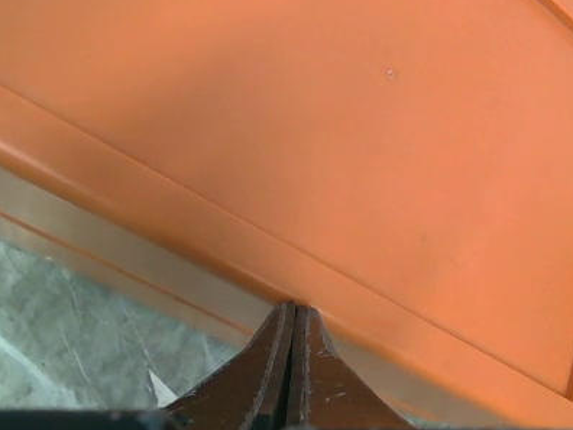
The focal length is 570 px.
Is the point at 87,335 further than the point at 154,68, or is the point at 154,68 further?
the point at 87,335

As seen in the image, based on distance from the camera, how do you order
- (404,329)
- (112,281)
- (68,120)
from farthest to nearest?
1. (112,281)
2. (404,329)
3. (68,120)

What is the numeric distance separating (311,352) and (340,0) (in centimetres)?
11.4

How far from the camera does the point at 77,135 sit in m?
0.133

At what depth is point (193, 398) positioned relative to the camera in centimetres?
8.4

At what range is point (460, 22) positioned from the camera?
0.629 ft

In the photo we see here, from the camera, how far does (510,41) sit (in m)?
0.200

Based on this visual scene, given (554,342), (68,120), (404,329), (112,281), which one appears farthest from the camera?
(112,281)

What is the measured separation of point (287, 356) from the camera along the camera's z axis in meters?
0.106

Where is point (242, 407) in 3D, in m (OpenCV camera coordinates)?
(-0.006, 0.027, 0.079)

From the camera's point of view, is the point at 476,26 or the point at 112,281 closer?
the point at 476,26

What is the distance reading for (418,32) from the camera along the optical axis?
184mm

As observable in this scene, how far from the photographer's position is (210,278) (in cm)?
15.2

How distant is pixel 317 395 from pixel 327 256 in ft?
0.246

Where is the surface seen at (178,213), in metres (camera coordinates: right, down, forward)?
(-0.026, 0.000, 0.140)

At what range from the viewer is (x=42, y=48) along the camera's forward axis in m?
0.136

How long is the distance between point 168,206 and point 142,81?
0.032m

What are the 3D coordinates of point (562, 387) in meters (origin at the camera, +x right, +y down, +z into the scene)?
(0.094, 0.058, 0.183)

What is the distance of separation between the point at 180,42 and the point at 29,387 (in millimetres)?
178

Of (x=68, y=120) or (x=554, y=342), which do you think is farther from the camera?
(x=554, y=342)

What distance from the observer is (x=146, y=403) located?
268mm

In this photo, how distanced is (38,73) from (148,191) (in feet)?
0.119

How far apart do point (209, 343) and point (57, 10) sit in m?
0.185
